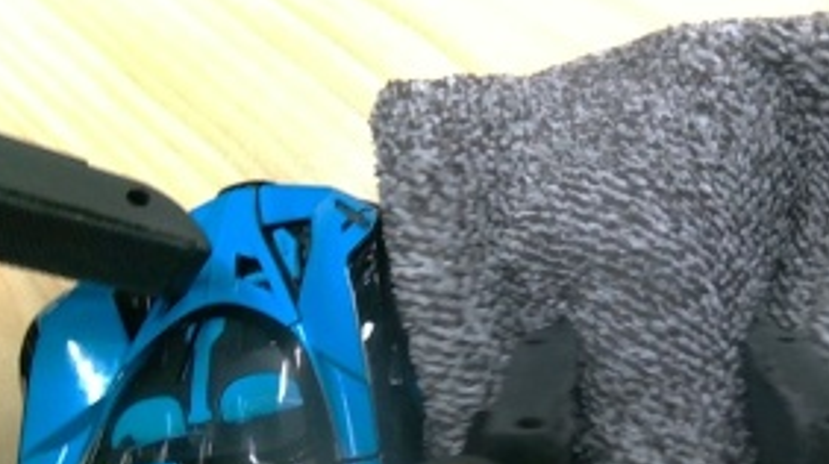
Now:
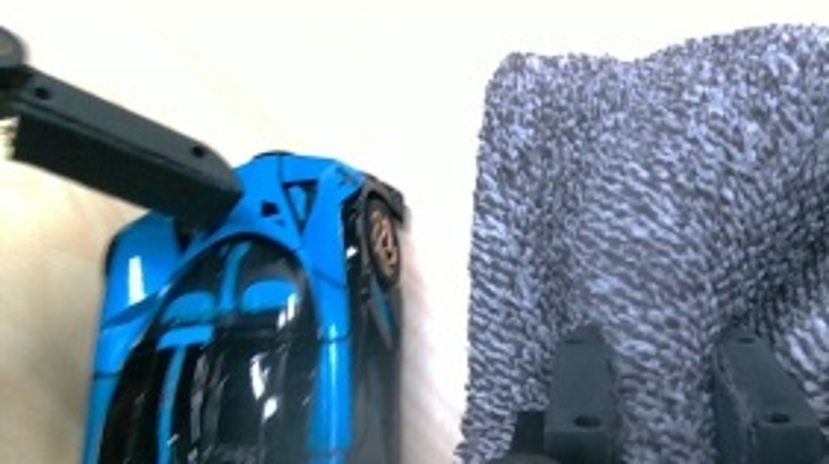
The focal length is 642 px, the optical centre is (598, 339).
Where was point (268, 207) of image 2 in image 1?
[247, 262]
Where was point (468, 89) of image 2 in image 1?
hidden
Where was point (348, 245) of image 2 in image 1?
[364, 318]
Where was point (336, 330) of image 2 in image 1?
[360, 445]
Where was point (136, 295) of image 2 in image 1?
[71, 404]
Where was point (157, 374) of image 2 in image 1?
out of view
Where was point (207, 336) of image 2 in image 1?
out of view
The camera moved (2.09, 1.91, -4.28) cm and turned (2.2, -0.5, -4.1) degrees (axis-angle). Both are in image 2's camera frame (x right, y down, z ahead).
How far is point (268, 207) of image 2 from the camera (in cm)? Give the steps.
Same point in image 1: (247, 262)
Lens distortion: small
Without the rotation = (247, 262) rotated by (-2.2, 0.5, 4.1) degrees = (261, 263)
Disparity in y = 263 - 207 = 56 px
Pixels from centre = 263 - 339 = -76 px
Depth = (focal length * move down - pixels from centre * move ahead) / disparity = (642 * 1.91 - (-76) * (-4.28)) / 56 = (1226.22 - 325.28) / 56 = 900.94 / 56 = 16.1 cm
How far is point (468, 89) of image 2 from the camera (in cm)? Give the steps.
Same point in image 1: hidden, so can't triangulate
Depth ≈ 19.3 cm
